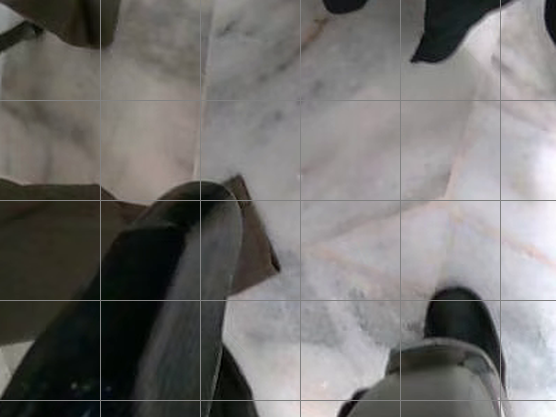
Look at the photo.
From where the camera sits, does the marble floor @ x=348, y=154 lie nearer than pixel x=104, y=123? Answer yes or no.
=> yes
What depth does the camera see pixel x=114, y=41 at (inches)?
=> 28.7
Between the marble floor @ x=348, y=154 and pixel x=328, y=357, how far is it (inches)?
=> 9.0
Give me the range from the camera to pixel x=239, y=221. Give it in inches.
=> 4.2
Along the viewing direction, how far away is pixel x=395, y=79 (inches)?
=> 23.8
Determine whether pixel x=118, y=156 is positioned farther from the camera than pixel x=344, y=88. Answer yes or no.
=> yes
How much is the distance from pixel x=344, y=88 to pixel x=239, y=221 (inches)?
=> 21.3
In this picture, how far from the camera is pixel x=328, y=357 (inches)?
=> 24.9
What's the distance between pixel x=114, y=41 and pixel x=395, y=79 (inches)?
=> 14.4
